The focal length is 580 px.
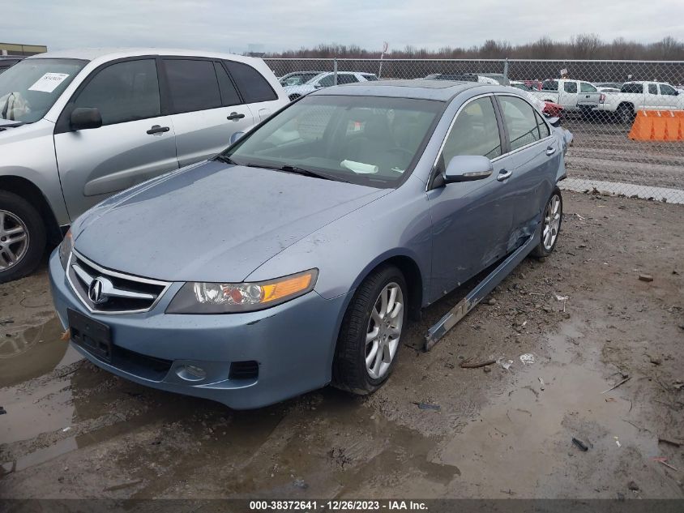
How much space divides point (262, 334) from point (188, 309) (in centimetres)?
35

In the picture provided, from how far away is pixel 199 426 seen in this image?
2.95m

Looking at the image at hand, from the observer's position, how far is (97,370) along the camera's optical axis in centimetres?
343

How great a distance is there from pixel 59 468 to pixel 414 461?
1.62m

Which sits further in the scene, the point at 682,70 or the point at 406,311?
the point at 682,70

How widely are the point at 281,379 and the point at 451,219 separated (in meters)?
1.58

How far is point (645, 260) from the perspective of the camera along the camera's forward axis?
18.7ft

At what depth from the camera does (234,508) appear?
7.95ft

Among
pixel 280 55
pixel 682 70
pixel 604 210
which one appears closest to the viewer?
pixel 604 210

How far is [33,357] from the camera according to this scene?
11.8ft

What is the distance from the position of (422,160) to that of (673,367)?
209 centimetres

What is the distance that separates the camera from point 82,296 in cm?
290

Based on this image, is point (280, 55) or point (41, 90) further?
point (280, 55)

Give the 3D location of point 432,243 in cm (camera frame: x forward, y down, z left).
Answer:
(349, -8, -54)

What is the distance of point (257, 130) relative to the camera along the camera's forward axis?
4.45 metres

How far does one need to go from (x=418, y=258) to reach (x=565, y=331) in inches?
61.1

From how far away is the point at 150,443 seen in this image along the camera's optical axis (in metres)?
2.80

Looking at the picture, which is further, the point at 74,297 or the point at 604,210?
the point at 604,210

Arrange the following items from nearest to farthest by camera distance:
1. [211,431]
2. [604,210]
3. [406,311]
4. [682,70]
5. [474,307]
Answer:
[211,431] < [406,311] < [474,307] < [604,210] < [682,70]

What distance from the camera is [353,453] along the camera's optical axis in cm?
279

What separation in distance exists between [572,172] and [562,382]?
27.3 ft

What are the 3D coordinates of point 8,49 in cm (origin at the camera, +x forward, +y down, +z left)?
(2942, -1050, 1695)

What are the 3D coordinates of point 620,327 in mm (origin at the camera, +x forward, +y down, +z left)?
(4280, 522, -2060)
